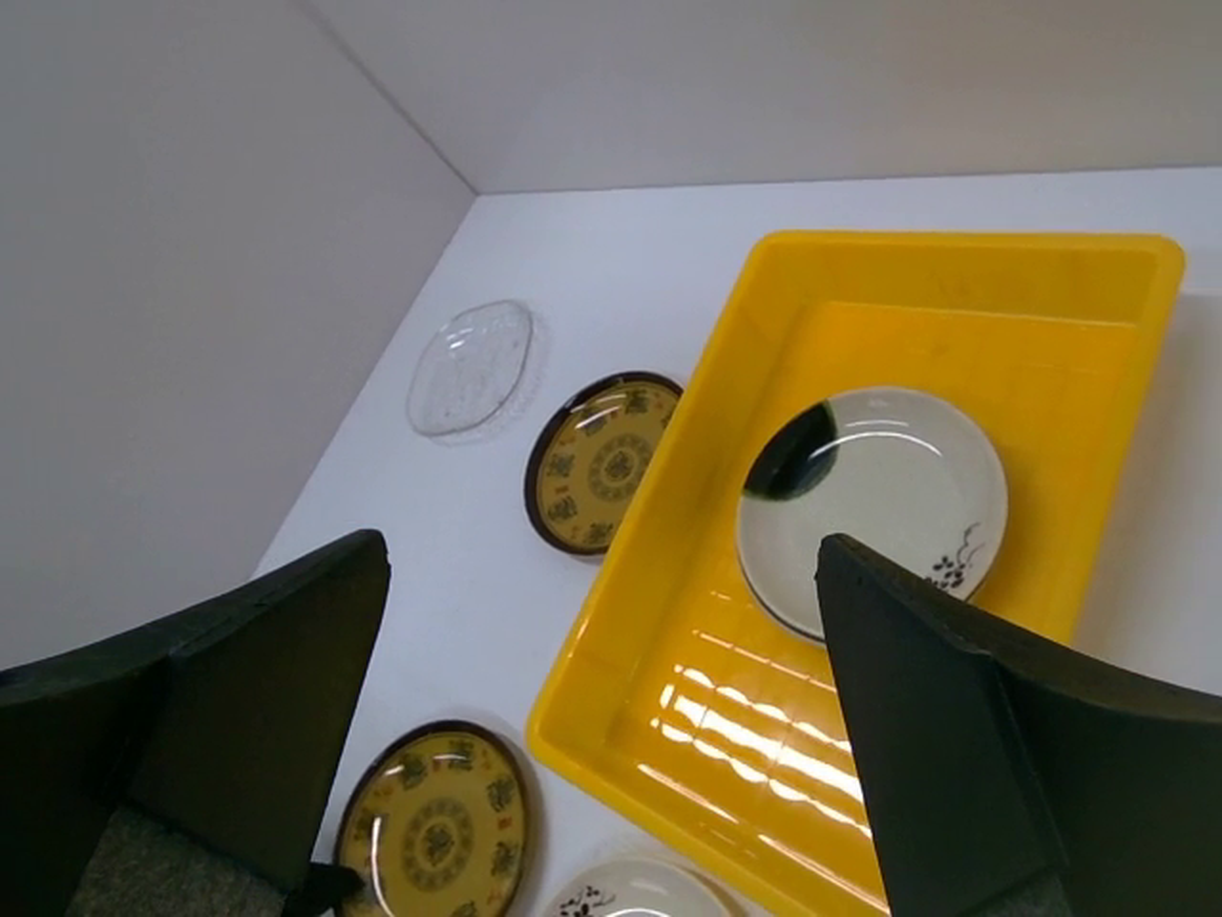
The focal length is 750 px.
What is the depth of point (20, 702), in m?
0.064
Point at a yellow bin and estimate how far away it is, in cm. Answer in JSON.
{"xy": [690, 711], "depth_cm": 44.9}
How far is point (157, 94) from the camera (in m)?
0.618
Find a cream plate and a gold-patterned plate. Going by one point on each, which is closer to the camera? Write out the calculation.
Cream plate: pixel (892, 469), depth ≈ 43.5 cm
Gold-patterned plate: pixel (434, 831), depth ≈ 49.7 cm
Compare the depths: 43.5 < 49.7
Closer: cream plate
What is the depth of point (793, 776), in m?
0.402
